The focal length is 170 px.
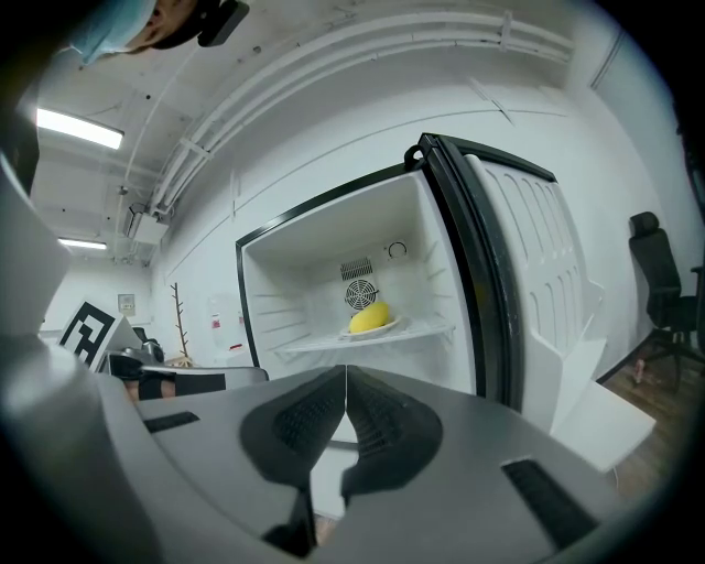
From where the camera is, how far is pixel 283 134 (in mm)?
1234

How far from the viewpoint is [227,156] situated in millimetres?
1435

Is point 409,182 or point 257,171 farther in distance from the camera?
point 257,171

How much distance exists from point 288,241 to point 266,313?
6.58 inches

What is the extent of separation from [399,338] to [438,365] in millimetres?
227

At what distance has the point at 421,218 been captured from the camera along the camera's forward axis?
27.2cm

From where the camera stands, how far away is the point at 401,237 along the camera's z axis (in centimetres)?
41.5

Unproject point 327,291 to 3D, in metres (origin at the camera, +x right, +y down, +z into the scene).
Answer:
(-0.063, 0.027, 0.481)

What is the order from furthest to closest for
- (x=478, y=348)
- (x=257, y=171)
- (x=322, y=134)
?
(x=257, y=171)
(x=322, y=134)
(x=478, y=348)

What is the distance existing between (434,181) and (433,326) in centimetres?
22.5

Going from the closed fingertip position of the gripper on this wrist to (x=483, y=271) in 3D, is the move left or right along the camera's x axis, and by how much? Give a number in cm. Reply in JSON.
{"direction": "right", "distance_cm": 15.1}

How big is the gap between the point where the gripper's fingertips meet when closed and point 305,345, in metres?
0.27

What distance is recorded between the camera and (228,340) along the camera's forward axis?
1.13 metres

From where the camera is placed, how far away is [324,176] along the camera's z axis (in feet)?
3.48

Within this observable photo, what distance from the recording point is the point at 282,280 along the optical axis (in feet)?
1.39

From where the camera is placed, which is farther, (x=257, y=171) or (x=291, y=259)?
(x=257, y=171)

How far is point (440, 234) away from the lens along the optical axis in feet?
0.67

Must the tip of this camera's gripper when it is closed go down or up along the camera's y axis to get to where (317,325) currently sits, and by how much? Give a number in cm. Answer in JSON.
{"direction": "down", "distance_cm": 7.7}

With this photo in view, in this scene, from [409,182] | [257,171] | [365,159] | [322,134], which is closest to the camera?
[409,182]

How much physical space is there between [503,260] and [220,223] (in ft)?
6.67

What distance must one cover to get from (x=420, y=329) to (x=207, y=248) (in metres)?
2.09

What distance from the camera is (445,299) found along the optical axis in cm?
25.1

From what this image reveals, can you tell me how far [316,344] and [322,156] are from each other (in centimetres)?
131.8

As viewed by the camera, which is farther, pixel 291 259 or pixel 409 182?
pixel 291 259

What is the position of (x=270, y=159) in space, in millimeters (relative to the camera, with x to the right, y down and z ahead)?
(-728, -1140, 1252)

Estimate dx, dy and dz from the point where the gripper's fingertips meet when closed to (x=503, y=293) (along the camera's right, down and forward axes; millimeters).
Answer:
(167, -41, 29)

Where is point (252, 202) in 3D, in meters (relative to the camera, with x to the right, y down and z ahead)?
(-0.853, -0.710, 1.275)
